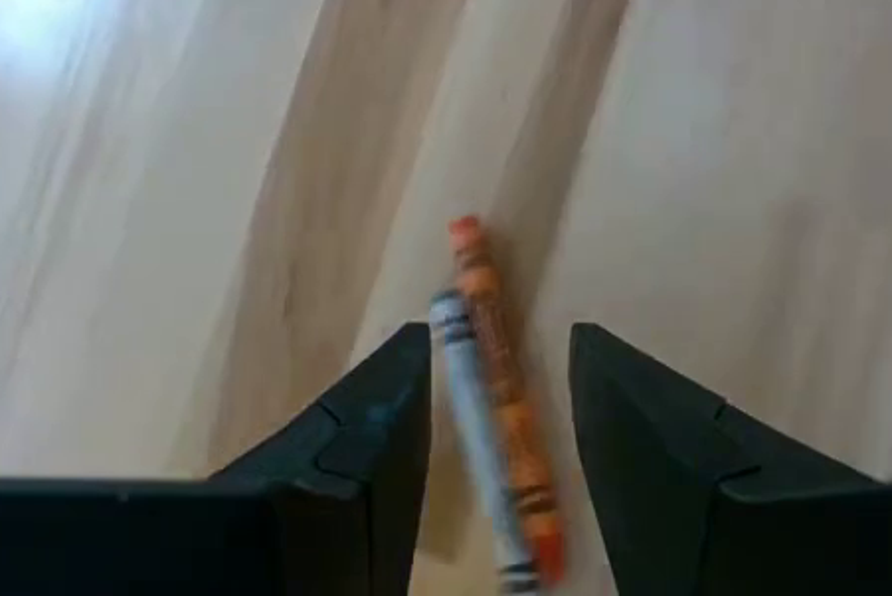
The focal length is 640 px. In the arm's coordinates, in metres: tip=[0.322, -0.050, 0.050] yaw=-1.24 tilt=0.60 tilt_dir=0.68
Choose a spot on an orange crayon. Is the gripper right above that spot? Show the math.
Orange crayon: pixel (535, 505)
Going straight down, the gripper lands at: (542, 364)
Gap right in the picture: about -0.003 m
Gap up in the picture: about -0.035 m
Picture right, in the arm's axes = (cos(yaw), sin(yaw)) = (cos(-1.24), sin(-1.24)) = (0.325, -0.946)
Picture up, in the arm's axes = (-sin(yaw), cos(yaw)) = (0.946, 0.325)
Move = gap right * picture right + gap up * picture up = -0.003 * (0.325, -0.946) + (-0.035) * (0.946, 0.325) = (-0.034, -0.009) m
Goal = tip + move = (0.322, -0.050) + (-0.034, -0.009) = (0.288, -0.059) m
Distance to move = sqrt((-0.034)^2 + (-0.009)^2) = 0.035 m
Lined up (within 0.02 m)? 0.035 >= 0.02, so no
